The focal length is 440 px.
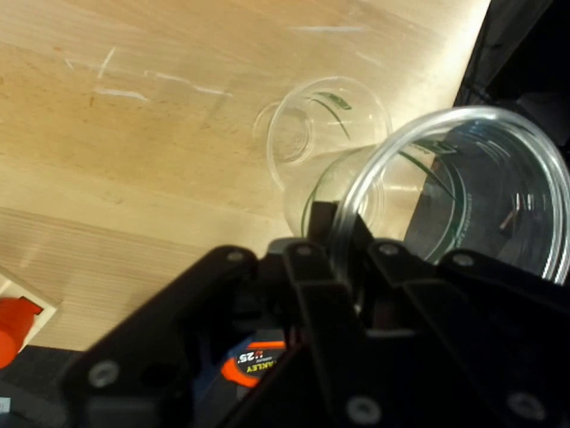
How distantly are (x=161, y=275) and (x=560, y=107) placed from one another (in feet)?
6.007

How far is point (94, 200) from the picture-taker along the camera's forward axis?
393 millimetres

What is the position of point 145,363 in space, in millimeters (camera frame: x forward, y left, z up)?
(81, 26, -28)

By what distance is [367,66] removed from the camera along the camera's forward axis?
17.07 inches

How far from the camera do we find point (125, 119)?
0.387 metres

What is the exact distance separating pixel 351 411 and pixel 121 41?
387mm

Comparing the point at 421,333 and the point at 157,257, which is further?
the point at 157,257

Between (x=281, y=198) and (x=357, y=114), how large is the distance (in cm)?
11.4

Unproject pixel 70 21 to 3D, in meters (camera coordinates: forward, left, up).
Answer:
(0.361, 0.181, 0.163)

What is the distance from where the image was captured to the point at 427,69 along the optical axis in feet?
1.475

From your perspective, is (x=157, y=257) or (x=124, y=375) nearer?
(x=124, y=375)

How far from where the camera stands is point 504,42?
1.548m

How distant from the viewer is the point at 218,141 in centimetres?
41.1

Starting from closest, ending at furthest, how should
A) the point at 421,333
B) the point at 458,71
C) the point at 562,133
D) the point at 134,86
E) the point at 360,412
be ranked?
the point at 360,412 → the point at 421,333 → the point at 134,86 → the point at 458,71 → the point at 562,133

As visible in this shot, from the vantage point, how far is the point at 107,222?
0.399m

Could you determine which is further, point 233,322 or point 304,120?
point 304,120

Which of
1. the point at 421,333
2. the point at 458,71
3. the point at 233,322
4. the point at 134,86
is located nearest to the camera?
the point at 421,333

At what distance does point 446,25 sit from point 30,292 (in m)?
0.472

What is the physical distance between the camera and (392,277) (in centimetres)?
11.4

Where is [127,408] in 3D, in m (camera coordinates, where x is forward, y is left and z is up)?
(0.073, 0.027, -0.033)

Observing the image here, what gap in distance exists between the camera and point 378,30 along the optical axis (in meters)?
0.429

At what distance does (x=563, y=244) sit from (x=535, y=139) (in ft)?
0.151

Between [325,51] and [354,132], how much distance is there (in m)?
0.083
